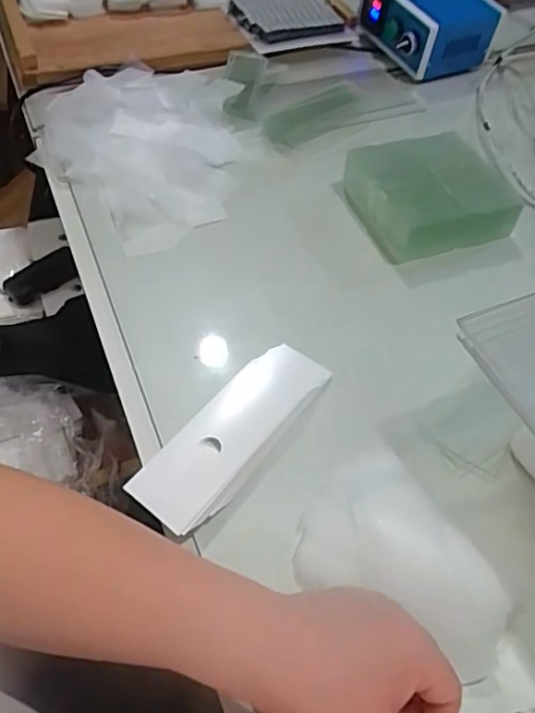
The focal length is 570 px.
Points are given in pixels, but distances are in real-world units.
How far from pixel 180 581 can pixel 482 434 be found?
0.282 m

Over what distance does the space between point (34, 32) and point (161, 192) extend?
37.1 centimetres

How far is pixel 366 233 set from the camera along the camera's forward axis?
0.608m

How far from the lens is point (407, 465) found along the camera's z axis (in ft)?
1.450

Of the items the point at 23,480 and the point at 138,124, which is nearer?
the point at 23,480

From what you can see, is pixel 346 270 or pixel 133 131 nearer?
pixel 346 270

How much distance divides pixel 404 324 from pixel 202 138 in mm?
318

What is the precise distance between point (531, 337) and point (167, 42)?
0.667 m

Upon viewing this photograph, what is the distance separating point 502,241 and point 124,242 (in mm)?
394

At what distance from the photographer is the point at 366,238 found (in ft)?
1.966

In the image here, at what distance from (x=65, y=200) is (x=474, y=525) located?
0.511 metres

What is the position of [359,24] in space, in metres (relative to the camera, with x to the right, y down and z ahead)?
(0.137, -0.493, 0.828)

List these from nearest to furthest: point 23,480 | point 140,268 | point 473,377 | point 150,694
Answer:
point 23,480 < point 473,377 < point 140,268 < point 150,694

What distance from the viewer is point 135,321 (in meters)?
0.514

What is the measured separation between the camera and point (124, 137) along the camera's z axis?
63.4cm

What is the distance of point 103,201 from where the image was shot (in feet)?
1.983

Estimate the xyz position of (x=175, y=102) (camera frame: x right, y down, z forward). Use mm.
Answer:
(-110, -303, 663)

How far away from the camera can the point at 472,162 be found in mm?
618

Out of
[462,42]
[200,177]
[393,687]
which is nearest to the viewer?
[393,687]

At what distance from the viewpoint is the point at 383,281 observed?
0.555 meters

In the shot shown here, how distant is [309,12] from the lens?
2.592 feet

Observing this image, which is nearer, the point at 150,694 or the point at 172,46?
the point at 150,694

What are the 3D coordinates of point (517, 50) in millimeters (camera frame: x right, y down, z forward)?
(385, -471, 862)
